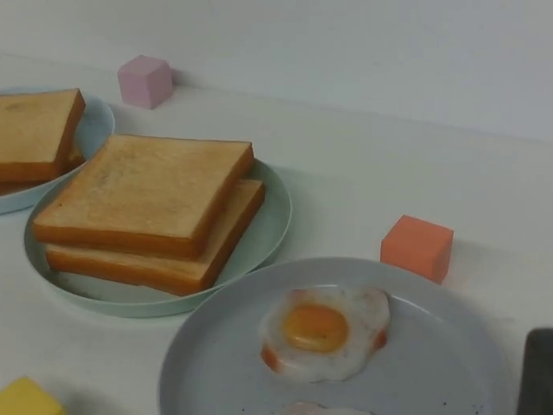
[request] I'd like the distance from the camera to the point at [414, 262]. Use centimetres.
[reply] 44 cm
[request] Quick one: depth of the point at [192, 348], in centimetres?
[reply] 42 cm
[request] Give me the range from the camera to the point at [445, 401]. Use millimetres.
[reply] 391 mm
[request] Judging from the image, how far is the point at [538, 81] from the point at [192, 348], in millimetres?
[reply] 353 mm
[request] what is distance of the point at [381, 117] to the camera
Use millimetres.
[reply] 652 mm
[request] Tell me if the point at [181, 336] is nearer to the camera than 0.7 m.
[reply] Yes
